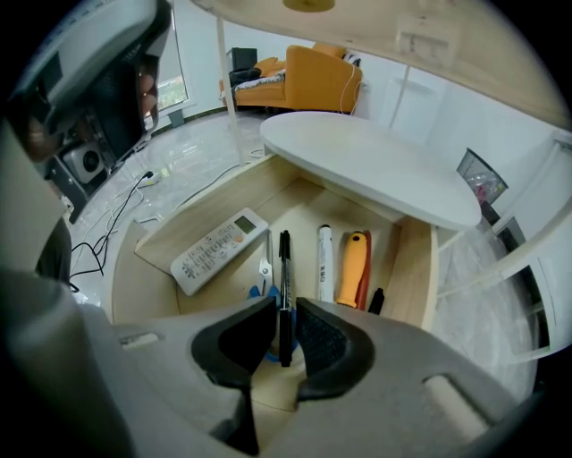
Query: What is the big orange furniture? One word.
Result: Sofa
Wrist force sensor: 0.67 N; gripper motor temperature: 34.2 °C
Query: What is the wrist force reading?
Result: 0.67 N
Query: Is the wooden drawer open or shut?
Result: Open
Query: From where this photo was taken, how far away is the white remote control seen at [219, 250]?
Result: 0.154 m
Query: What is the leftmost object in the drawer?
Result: It is a white remote control.
